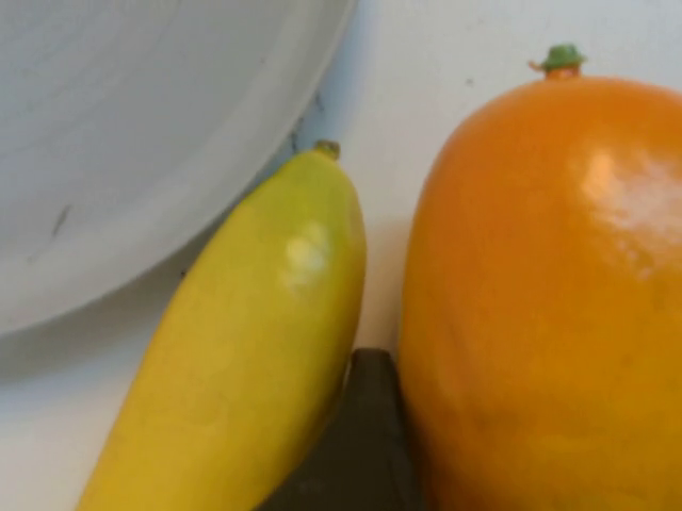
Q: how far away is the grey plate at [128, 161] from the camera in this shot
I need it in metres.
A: 0.129 metres
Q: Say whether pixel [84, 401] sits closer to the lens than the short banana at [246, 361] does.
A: No
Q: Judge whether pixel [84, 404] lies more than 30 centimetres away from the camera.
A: No
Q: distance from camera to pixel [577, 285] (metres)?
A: 0.078 metres
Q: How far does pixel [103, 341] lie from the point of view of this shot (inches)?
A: 5.4 inches
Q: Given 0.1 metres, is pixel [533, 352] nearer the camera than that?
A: Yes
